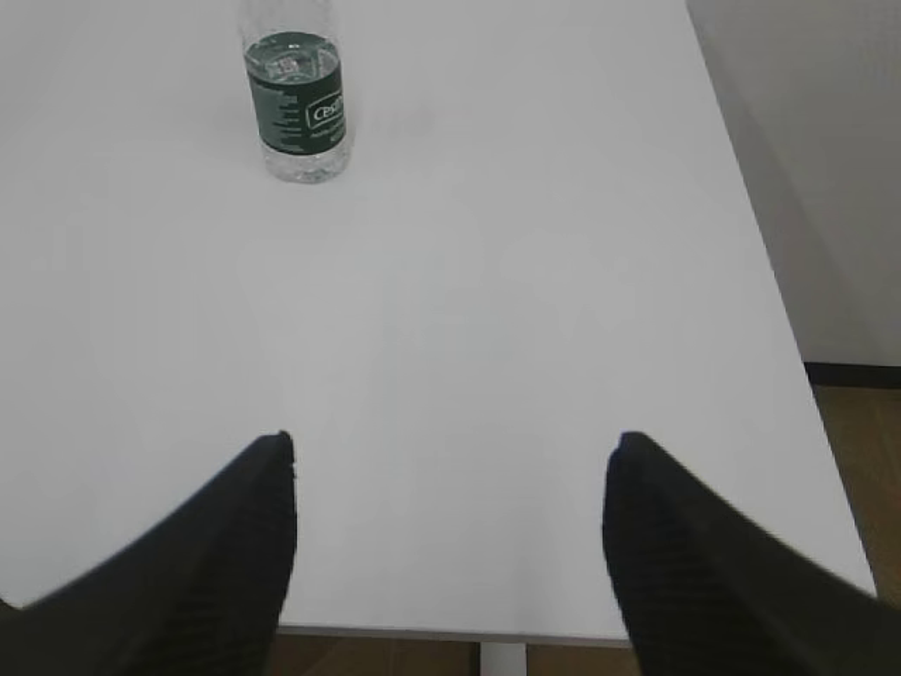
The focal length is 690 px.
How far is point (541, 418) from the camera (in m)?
0.380
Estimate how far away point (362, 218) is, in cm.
46.6
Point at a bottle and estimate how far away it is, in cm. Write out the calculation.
Pixel: (293, 97)
Edge pixels: (252, 95), (343, 83)
Size in pixels = sqrt((343 - 252)^2 + (95 - 83)^2) = 92 px
Real size: about 5.6 cm
Distance = focal length * real size / size in pixels = 690 * 5.6 / 92 = 42.0 cm
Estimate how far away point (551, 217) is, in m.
0.476
